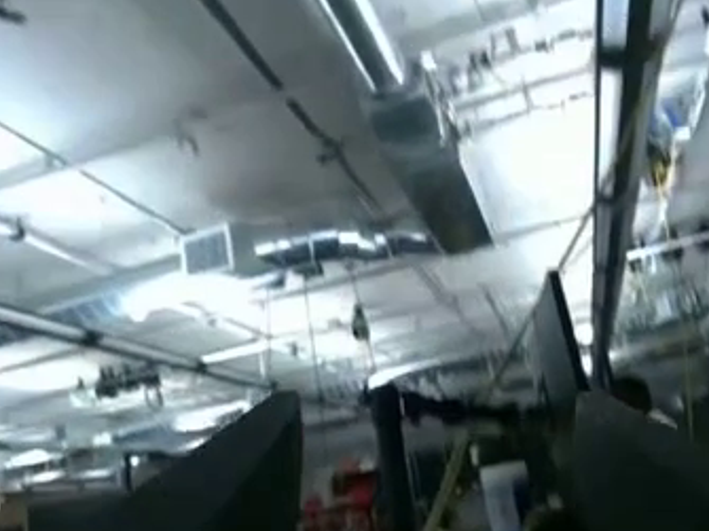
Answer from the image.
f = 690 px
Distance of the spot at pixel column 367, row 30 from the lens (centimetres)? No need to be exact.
Estimated at 208 cm.

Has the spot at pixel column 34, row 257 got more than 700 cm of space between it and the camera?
No.

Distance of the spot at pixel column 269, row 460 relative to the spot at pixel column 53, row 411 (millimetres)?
My estimate is 4858 mm.

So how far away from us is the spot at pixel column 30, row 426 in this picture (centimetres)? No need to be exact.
The spot at pixel column 30, row 426 sits about 438 cm away.

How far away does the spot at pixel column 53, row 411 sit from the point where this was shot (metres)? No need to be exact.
The camera is 4.44 m from the spot at pixel column 53, row 411.

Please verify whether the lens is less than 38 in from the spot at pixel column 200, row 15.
No.

